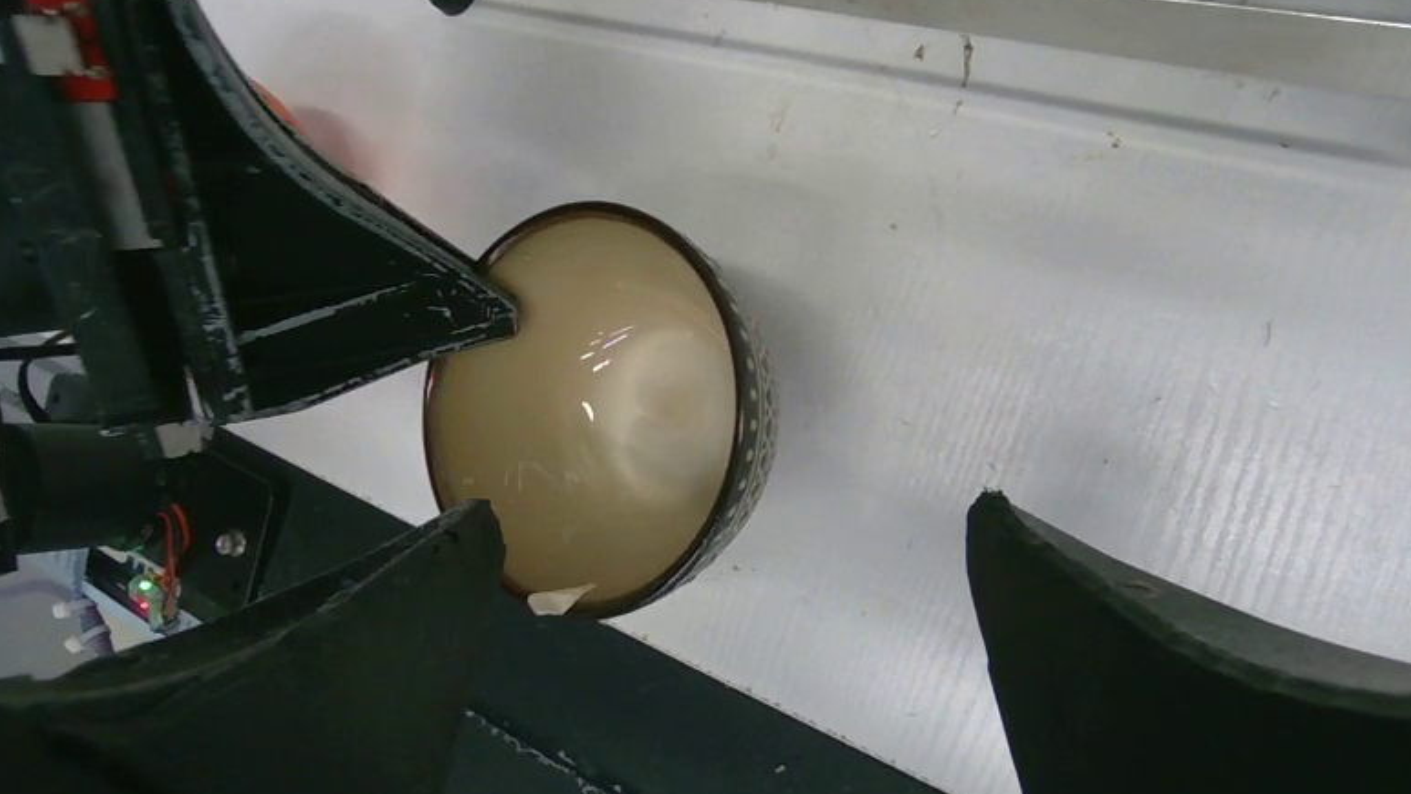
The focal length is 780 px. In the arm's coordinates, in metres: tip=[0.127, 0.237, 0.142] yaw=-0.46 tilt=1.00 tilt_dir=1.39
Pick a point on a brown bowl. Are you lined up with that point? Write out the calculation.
Brown bowl: pixel (599, 420)
Spot straight below the gripper: (882, 480)
Error right in the picture ≈ -0.098 m
Error up in the picture ≈ 0.022 m
Picture right, in the arm's axes = (cos(yaw), sin(yaw)) = (cos(-0.46), sin(-0.46)) = (0.896, -0.444)
Picture up, in the arm's axes = (-sin(yaw), cos(yaw)) = (0.444, 0.896)
Move = error right × picture right + error up × picture up = -0.098 × (0.896, -0.444) + 0.022 × (0.444, 0.896) = (-0.078, 0.063) m
Goal = tip + move = (0.127, 0.237) + (-0.078, 0.063) = (0.049, 0.300) m
Length of the move = √((-0.078)² + 0.063²) = 0.100 m
Lined up (within 0.02 m)? 0.100 ≥ 0.02, so no
